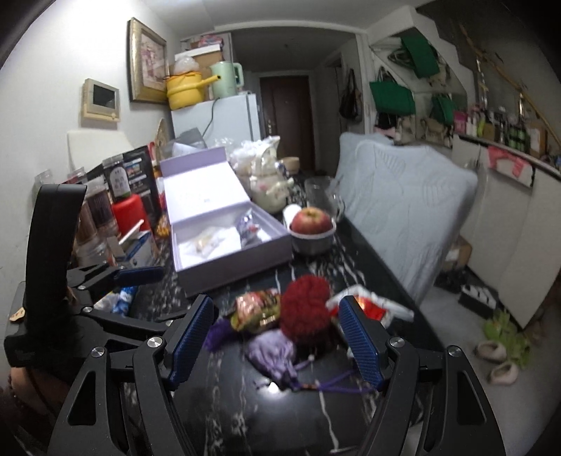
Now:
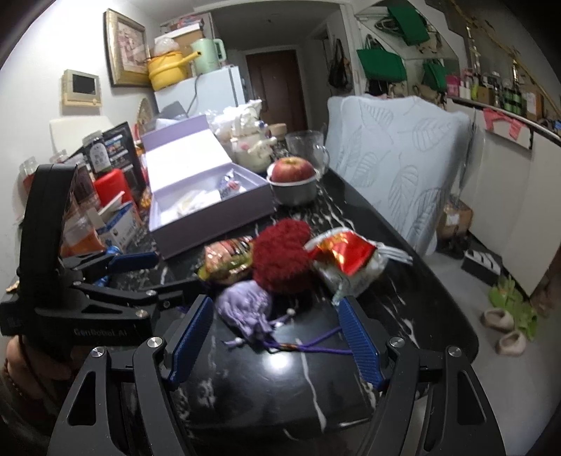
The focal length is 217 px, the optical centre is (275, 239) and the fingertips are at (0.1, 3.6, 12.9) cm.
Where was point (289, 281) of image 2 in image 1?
[313, 335]
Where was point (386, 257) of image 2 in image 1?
[392, 315]
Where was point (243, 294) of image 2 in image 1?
[272, 343]
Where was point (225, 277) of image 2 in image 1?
[256, 327]
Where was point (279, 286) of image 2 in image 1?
[304, 338]
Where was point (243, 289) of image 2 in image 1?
[273, 339]
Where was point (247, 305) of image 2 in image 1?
[278, 354]
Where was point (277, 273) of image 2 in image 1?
[303, 329]
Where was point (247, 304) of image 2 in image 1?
[277, 353]
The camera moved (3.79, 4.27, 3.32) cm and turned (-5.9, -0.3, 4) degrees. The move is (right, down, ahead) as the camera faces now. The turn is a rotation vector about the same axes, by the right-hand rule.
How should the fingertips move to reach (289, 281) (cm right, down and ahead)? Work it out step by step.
Same point in image 1: (313, 335)
Lens distortion: too large to triangulate
Depth by eye ~ 21.0 cm
Right of the camera = (x - centre x) * depth / focal length = (289 - 275) * 21.0 / 217 = 1.4 cm
Down from the camera = (y - centre y) * depth / focal length = (281 - 239) * 21.0 / 217 = 4.1 cm
From the fingertips = (right, down, depth) - fingertips = (1.4, 4.1, 21.0) - (0.1, 3.6, 12.9) = (1.3, 0.5, 8.1) cm
Is that point where the fingertips would close? no
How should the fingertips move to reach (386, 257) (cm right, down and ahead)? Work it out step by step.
Same point in image 1: (392, 315)
Lens distortion: too large to triangulate
Depth by eye ~ 21.4 cm
Right of the camera ~ 12.0 cm
Down from the camera ~ 2.0 cm
From the fingertips = (right, down, depth) - fingertips = (12.0, 2.0, 21.4) - (0.1, 3.6, 12.9) = (11.9, -1.6, 8.5) cm
Is that point where the fingertips would close? no
